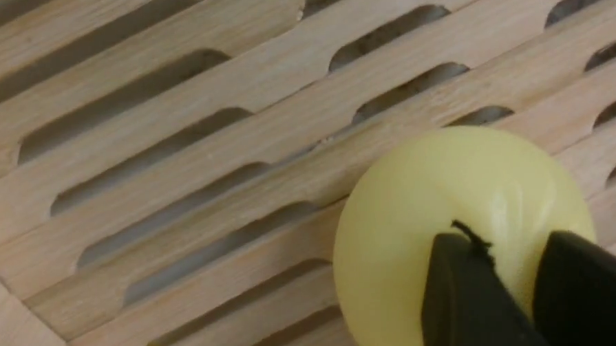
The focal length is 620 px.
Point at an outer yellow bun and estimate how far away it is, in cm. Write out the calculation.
Position in the image: (469, 175)
Edges: (337, 291), (569, 177)
Span in pixels = sqrt((569 - 337)^2 + (291 - 177)^2) = 258 px
Real span ≈ 5.1 cm
Distance = focal length * real span / span in pixels = 620 * 5.1 / 258 = 12.3 cm
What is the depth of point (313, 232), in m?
0.15
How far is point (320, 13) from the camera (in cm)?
14.2
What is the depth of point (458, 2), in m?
0.14
